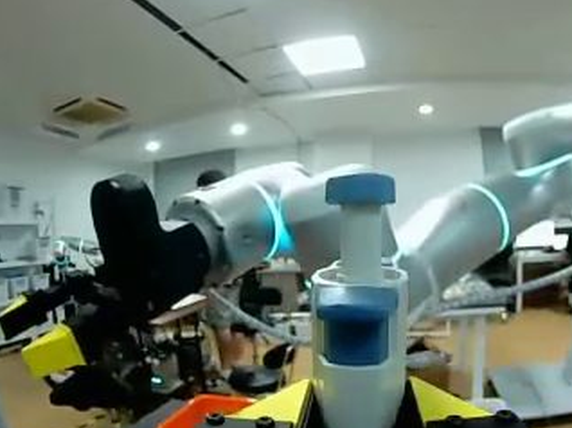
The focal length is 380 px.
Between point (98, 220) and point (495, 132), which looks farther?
point (495, 132)

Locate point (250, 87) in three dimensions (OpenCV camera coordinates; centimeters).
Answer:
(-39.3, -130.2, 379.1)

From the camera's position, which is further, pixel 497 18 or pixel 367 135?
pixel 367 135

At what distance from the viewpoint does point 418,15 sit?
7.816 ft

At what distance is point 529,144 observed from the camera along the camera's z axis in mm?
457

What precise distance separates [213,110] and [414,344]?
323.2 cm

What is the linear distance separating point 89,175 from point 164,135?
1490mm

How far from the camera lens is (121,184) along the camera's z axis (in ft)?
0.910

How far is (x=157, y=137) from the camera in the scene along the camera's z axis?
16.417ft

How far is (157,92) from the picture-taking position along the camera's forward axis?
3.677 metres

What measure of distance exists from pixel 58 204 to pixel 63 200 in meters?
0.122

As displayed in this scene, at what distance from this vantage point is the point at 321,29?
105.27 inches

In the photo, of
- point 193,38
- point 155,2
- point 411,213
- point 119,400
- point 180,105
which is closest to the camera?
point 119,400

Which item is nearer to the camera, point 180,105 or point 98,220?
point 98,220

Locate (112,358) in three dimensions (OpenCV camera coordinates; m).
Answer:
(-0.819, 0.631, 1.530)

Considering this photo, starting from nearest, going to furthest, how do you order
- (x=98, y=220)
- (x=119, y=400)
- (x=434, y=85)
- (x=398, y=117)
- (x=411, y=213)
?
(x=98, y=220), (x=119, y=400), (x=434, y=85), (x=398, y=117), (x=411, y=213)

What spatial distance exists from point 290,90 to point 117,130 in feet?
7.559

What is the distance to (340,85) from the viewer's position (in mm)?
3794

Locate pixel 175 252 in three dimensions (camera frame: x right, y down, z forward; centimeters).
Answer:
(-9.1, 3.0, 30.3)

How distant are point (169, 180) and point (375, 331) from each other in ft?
22.140

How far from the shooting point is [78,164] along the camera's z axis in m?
5.096

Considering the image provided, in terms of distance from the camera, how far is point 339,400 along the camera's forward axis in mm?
90
